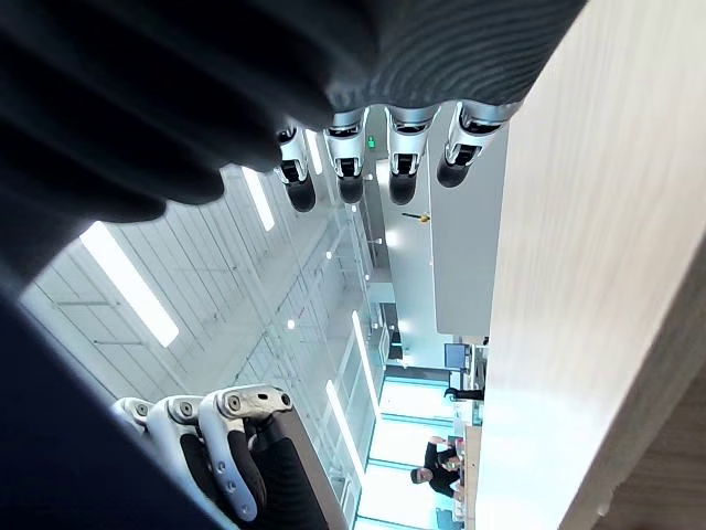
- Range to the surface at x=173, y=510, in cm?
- 7.5 centimetres
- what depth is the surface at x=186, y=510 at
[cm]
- 7.7 centimetres
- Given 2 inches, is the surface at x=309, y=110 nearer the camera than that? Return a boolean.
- false
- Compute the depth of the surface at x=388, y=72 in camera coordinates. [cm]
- 6.8 centimetres
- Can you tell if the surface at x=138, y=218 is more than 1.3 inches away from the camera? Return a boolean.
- true
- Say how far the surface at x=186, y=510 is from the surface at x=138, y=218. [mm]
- 67 millimetres
